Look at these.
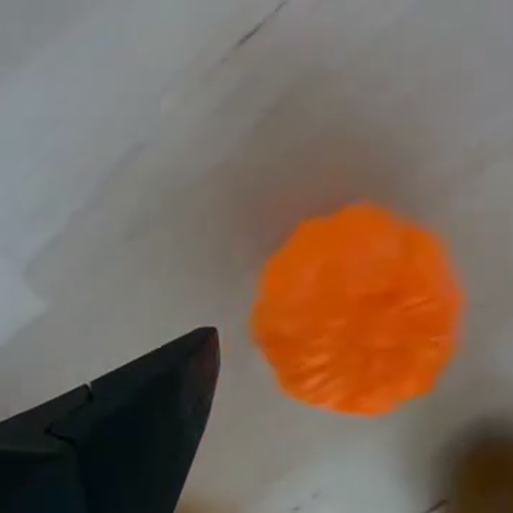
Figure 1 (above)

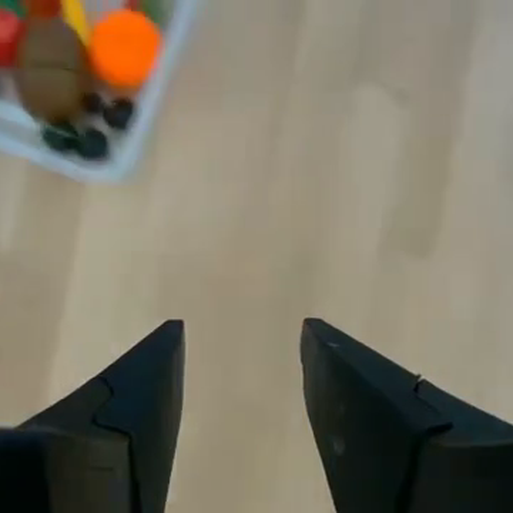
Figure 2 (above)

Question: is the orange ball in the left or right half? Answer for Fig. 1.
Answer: right

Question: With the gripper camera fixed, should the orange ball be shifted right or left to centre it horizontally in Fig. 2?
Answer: right

